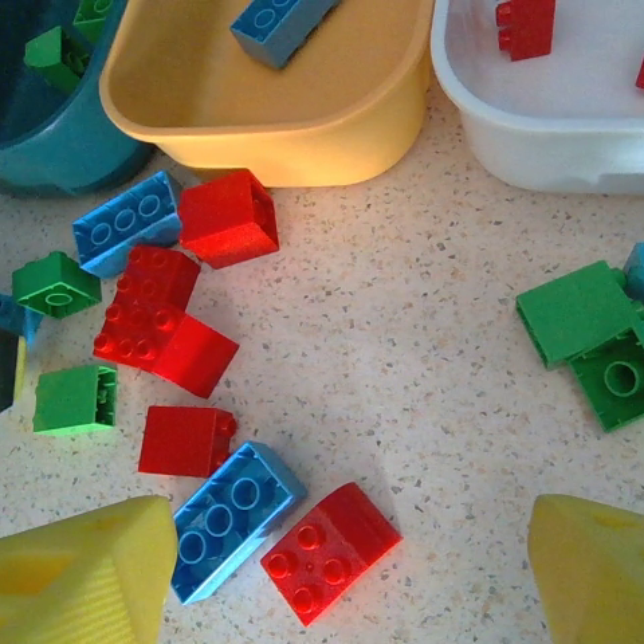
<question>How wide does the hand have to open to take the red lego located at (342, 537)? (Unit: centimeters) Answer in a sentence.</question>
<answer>Width-wise, the red lego located at (342, 537) comes in at 3.0 cm.</answer>
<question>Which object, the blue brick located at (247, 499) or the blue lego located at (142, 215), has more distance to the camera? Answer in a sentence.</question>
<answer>Between the blue lego located at (142, 215) and the blue brick located at (247, 499), the one that lies farther from the camera is the blue lego.</answer>
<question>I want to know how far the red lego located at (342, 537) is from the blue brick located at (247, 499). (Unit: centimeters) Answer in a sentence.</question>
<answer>The red lego located at (342, 537) and the blue brick located at (247, 499) are 4.6 cm apart.</answer>
